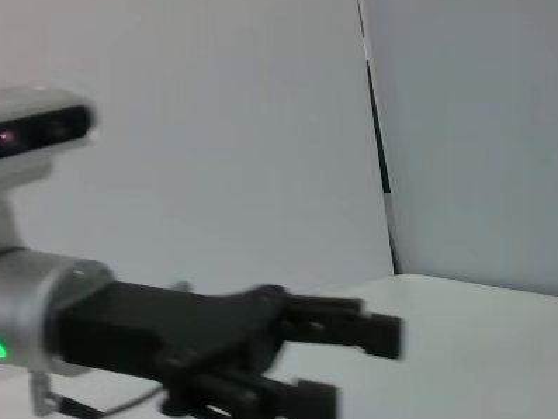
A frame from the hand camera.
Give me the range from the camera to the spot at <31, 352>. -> 39.7 cm
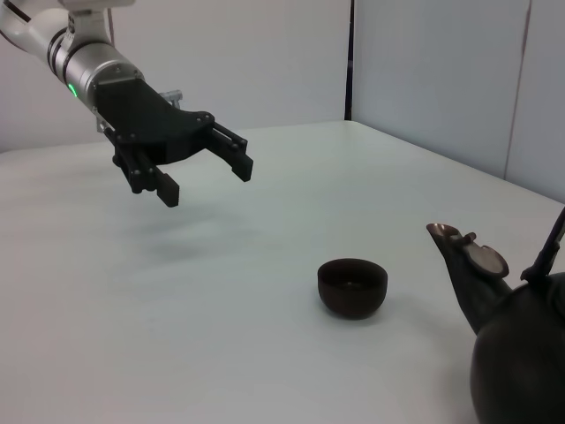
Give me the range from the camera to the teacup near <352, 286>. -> 41.0 cm
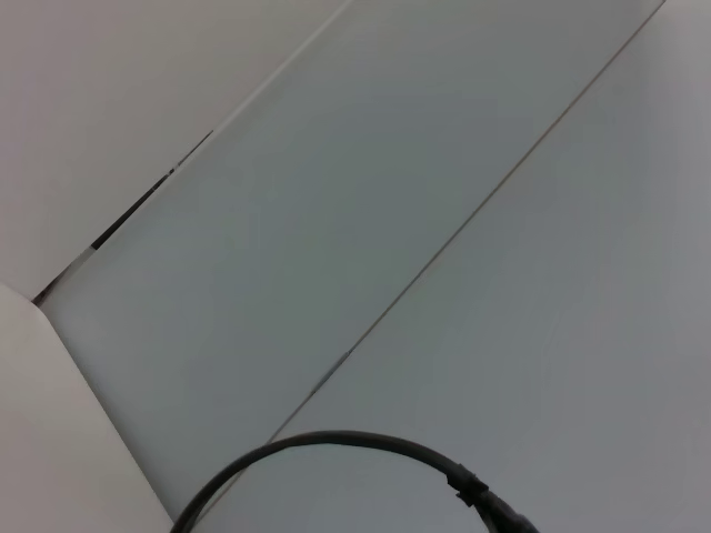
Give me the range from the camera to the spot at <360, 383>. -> 58.1 cm
